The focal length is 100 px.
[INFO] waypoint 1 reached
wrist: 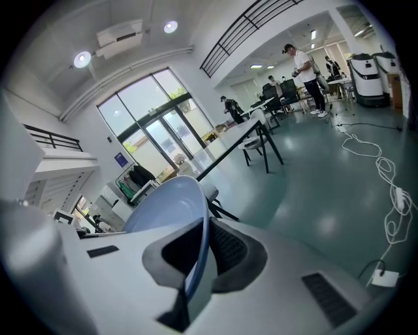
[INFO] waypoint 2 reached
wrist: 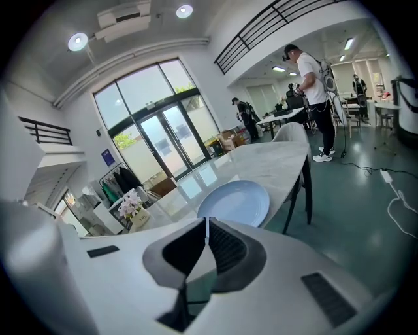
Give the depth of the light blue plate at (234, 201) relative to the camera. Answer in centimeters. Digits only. 35
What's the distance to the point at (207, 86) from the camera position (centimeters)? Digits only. 310
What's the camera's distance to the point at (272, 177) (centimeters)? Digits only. 35
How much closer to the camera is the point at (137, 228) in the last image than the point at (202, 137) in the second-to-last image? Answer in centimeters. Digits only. 375
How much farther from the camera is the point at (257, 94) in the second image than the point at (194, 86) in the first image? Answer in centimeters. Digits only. 61
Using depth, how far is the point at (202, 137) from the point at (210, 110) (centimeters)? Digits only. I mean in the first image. 126
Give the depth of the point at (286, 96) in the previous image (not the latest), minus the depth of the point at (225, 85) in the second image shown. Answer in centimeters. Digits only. -133
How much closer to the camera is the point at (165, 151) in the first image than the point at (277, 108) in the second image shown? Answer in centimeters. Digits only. 103
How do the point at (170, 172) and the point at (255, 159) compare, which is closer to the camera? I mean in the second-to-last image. point at (255, 159)
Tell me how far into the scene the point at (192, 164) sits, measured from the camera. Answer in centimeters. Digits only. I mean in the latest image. 350
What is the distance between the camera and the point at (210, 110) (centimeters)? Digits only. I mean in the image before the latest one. 403
